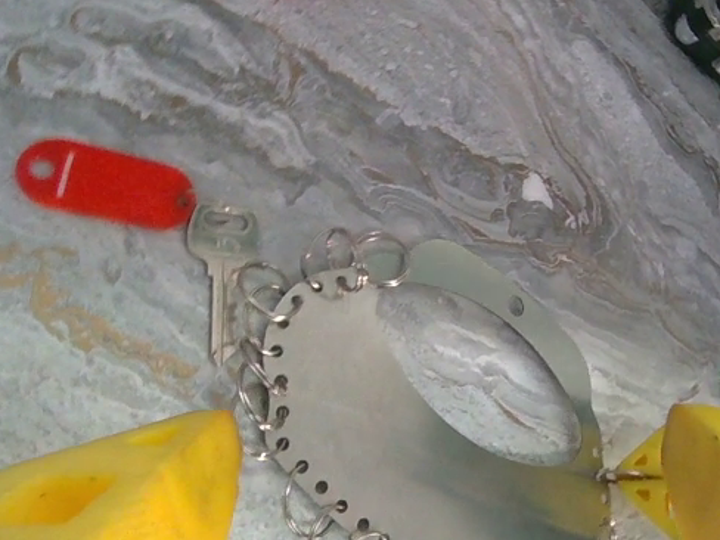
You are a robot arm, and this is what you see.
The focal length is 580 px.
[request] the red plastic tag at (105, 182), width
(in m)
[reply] 0.022m
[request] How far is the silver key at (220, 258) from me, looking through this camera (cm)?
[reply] 19.2cm
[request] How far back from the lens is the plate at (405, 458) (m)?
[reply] 0.210m
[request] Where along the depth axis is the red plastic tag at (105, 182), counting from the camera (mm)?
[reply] 174mm
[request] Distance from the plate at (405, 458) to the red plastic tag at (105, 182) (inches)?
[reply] 5.4in
